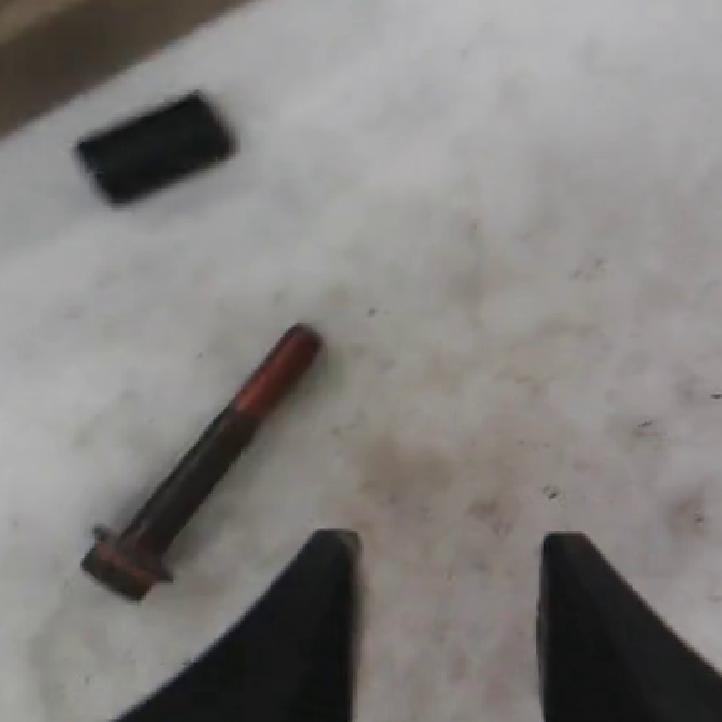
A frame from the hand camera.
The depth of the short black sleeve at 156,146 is 20.3 cm.
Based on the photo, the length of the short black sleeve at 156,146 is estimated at 3.5 cm.
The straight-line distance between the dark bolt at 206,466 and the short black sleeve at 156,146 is 7.9 cm.
